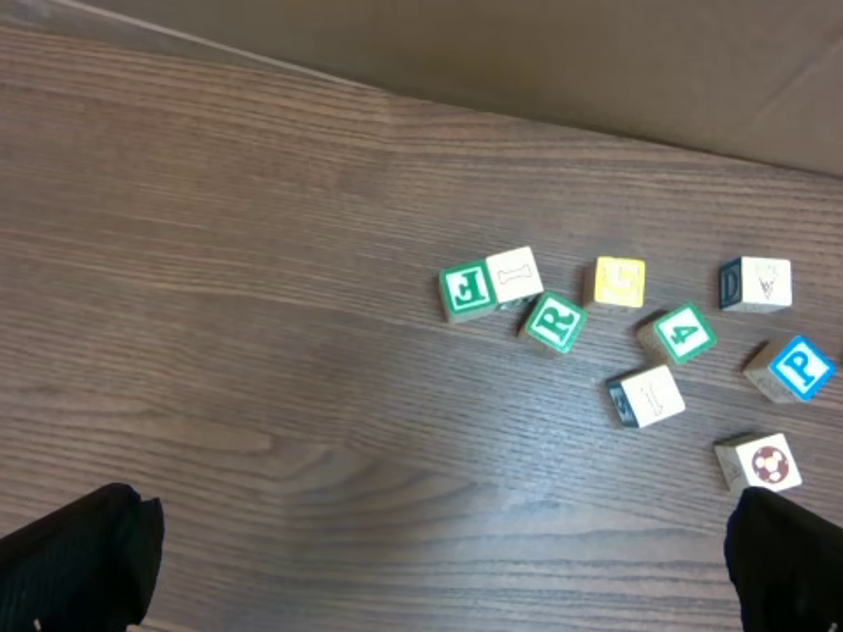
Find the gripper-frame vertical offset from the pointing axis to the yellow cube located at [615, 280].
63 mm down.
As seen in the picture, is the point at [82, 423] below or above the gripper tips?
Above.
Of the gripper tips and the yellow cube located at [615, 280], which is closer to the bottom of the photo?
The gripper tips.
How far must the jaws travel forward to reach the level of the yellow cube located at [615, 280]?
259 mm.
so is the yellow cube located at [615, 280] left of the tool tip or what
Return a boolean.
False
